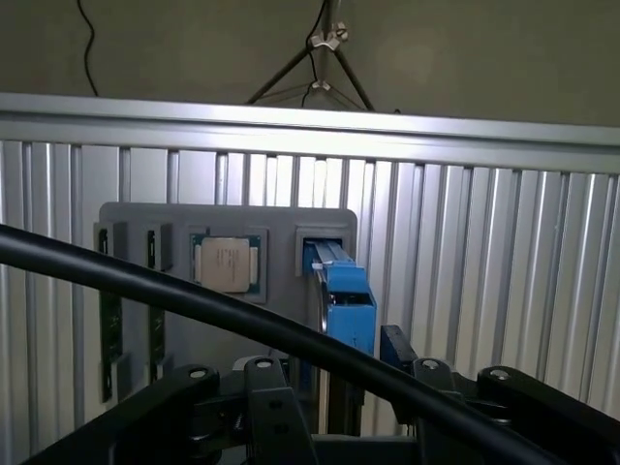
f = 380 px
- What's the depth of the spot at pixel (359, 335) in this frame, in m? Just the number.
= 0.154
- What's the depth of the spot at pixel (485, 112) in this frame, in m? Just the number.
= 1.189
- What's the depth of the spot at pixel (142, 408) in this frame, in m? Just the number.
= 0.083
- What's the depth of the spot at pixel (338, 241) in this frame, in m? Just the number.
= 0.272
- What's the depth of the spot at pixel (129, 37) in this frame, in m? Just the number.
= 1.131
